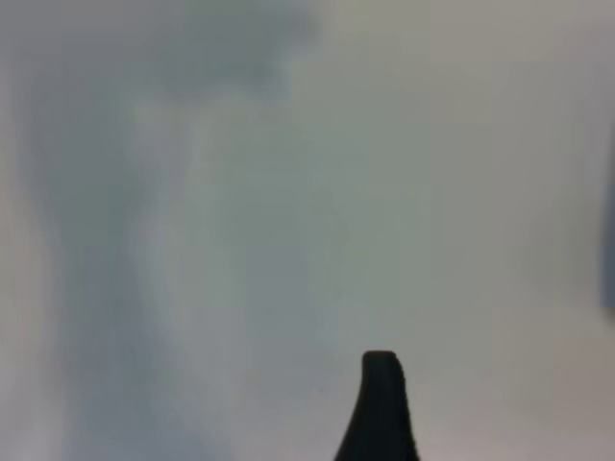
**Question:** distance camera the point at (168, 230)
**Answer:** 385 mm

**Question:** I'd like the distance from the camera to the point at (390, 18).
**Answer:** 391 mm

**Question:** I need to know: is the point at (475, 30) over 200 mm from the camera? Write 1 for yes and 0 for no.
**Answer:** 1

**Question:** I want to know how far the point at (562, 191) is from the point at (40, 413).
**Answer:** 445 mm

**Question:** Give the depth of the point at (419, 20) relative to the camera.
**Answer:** 393 mm

